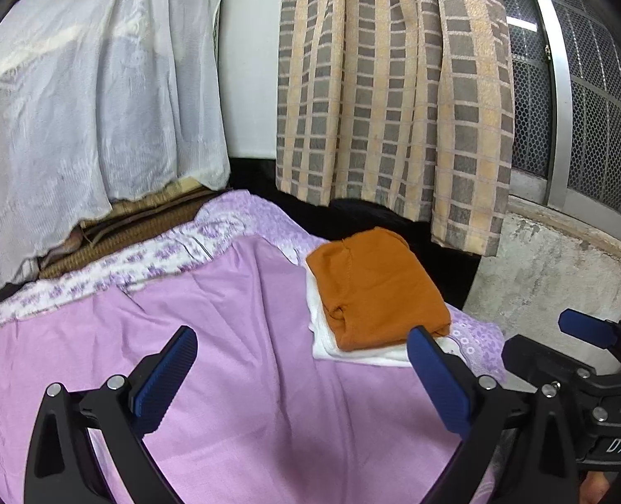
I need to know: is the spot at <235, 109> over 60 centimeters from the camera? yep
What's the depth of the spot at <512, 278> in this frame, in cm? 51.6 centimeters
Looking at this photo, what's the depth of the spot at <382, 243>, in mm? 401 millimeters
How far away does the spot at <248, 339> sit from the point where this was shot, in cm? 35.3 centimeters
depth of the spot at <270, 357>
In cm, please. 32.0 centimeters
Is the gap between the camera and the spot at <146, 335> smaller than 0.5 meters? yep
